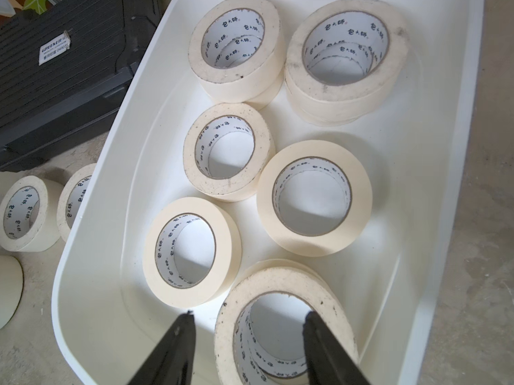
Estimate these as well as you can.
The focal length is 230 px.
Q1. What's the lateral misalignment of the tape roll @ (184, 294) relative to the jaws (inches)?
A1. 2.7 in left

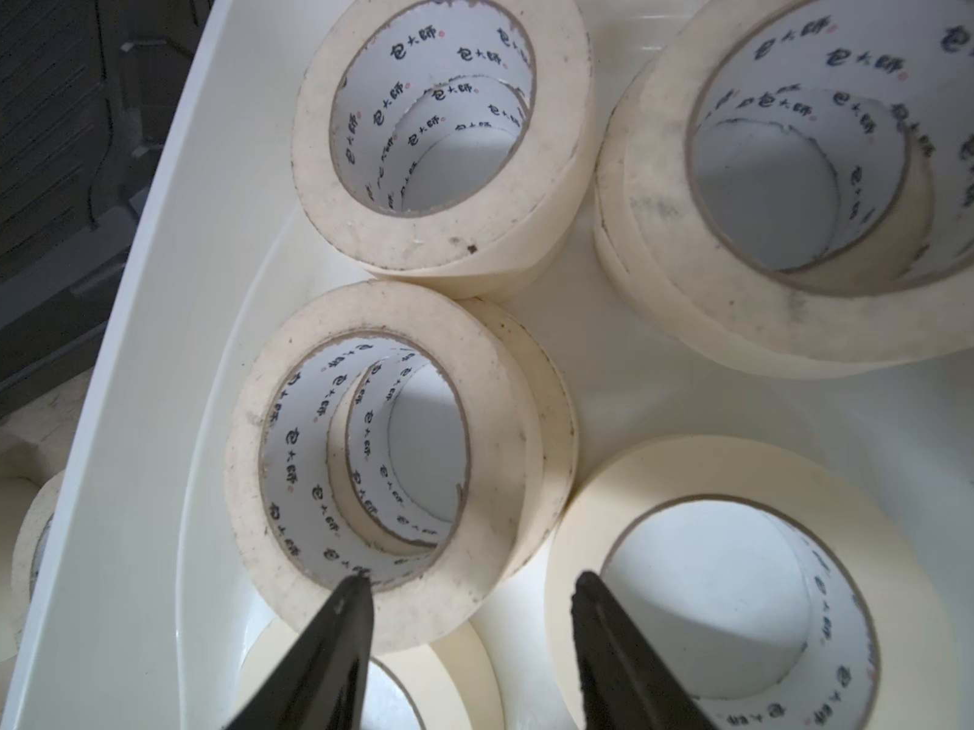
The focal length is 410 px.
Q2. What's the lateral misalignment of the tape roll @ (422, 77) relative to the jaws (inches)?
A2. 0.8 in left

